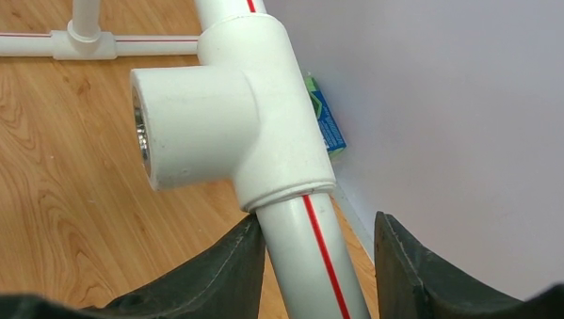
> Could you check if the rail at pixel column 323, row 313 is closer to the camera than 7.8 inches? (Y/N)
Y
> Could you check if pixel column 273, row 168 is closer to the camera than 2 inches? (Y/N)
N
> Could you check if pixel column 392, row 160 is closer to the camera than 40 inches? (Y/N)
Y
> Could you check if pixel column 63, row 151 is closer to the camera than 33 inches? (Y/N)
Y
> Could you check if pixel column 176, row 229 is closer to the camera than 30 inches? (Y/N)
Y
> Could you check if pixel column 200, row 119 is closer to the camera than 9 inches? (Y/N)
Y
